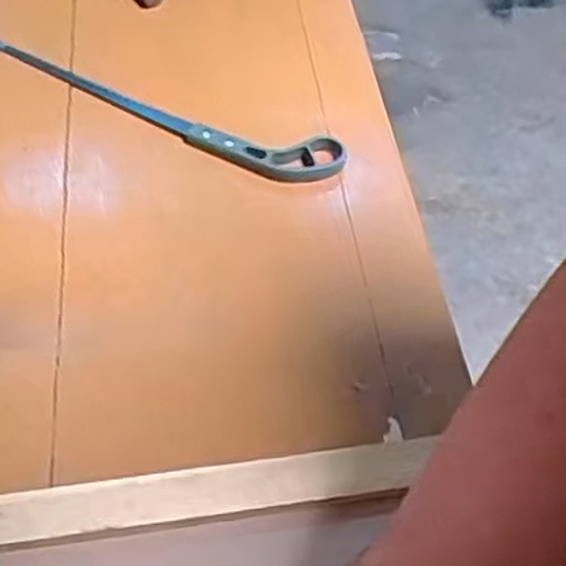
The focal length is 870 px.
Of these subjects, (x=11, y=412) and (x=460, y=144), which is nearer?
(x=11, y=412)

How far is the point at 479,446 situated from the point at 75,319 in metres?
0.295

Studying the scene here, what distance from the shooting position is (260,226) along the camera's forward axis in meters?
0.602

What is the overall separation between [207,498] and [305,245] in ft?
0.672

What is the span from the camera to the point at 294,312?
57.2 centimetres

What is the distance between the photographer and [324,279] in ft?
1.927

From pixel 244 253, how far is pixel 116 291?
91 mm

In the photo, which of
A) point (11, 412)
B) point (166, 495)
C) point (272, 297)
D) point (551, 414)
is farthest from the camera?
point (272, 297)

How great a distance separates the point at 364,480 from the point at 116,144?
0.981ft

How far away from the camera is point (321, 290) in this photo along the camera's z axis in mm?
583

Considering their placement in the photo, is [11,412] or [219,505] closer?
[219,505]

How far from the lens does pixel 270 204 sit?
61.5 centimetres

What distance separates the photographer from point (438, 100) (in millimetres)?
1888

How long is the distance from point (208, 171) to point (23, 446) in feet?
0.753

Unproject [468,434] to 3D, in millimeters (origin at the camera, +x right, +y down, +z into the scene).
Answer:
(68, 55, 323)

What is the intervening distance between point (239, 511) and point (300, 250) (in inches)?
7.85

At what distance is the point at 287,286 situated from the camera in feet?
1.916

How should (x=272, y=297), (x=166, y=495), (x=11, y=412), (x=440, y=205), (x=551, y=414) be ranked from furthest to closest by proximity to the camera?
(x=440, y=205), (x=272, y=297), (x=11, y=412), (x=166, y=495), (x=551, y=414)

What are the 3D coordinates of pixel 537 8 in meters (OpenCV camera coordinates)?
(0.633, -0.680, 2.141)

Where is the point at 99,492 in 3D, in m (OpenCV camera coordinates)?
(-0.096, 0.110, 0.458)

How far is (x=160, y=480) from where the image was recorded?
1.523 ft

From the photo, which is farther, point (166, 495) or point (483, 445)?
point (166, 495)

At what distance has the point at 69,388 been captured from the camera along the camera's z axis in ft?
1.721
